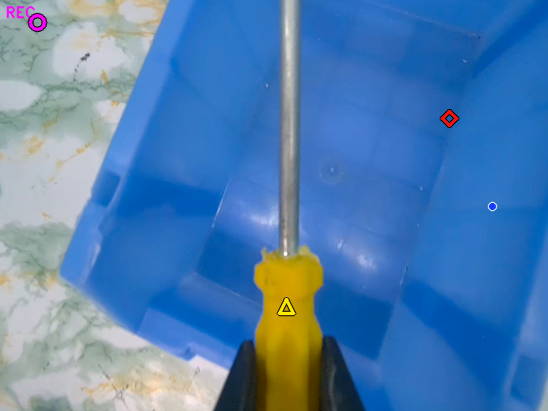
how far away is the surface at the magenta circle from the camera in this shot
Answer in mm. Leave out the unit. 245
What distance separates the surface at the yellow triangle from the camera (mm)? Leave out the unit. 85
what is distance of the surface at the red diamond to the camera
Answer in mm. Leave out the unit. 206
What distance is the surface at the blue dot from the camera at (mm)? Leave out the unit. 137
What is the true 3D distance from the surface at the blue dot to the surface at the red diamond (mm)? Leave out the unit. 89
